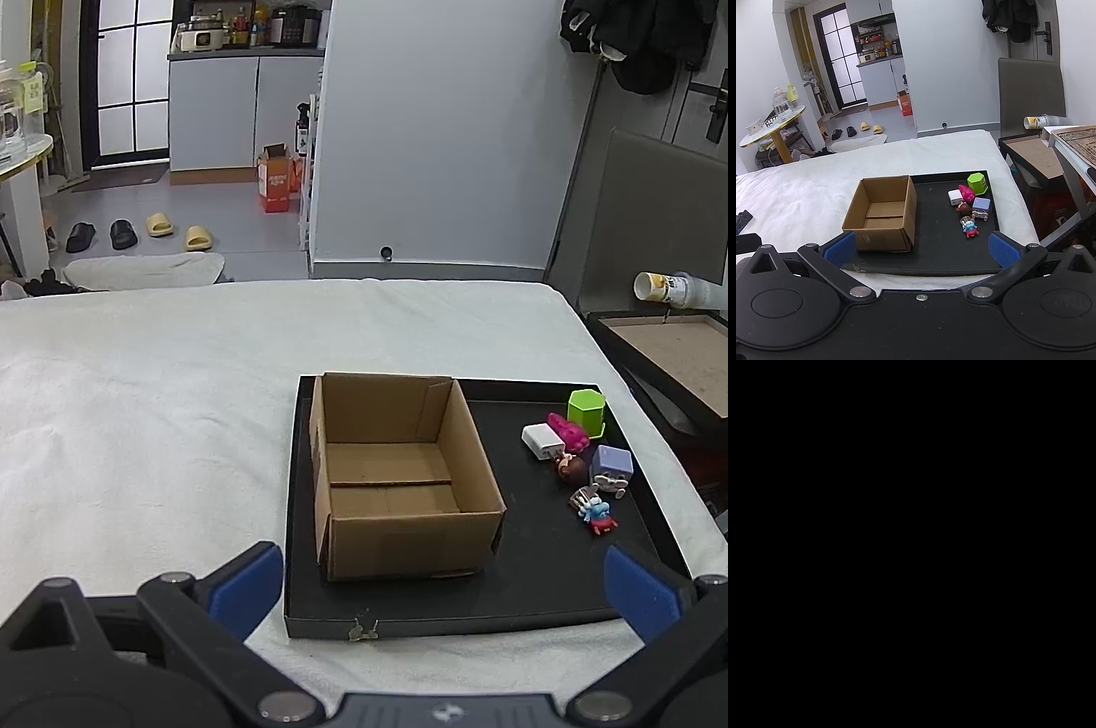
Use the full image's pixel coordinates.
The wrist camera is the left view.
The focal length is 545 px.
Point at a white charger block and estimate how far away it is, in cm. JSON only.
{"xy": [543, 439], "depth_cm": 65.7}
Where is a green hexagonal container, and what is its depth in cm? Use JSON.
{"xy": [586, 413], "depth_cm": 67.2}
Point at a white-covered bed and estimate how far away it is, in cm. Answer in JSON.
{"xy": [89, 429], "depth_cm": 58.0}
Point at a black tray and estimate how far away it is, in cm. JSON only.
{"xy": [528, 592], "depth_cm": 51.5}
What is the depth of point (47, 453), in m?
0.535
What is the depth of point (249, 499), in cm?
54.5
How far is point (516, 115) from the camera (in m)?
1.652
